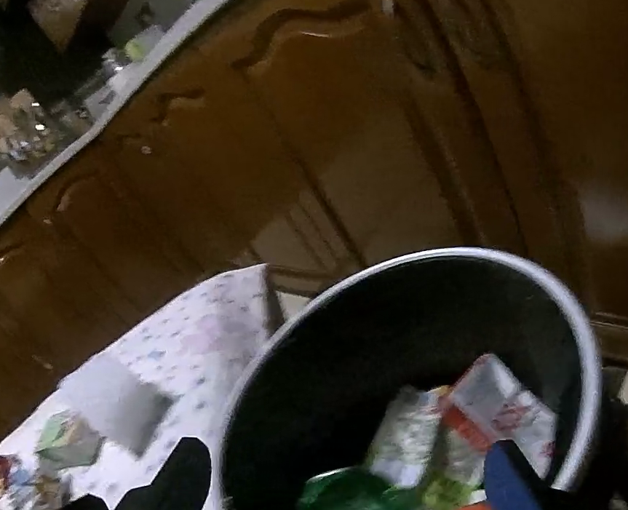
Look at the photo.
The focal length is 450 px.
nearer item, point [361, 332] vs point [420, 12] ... Point [361, 332]
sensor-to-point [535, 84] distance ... 415 millimeters
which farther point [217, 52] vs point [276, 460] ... Point [217, 52]
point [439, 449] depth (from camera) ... 273 millimeters
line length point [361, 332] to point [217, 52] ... 625 millimeters
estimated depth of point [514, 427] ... 248 millimeters
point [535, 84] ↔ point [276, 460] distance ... 436 millimeters
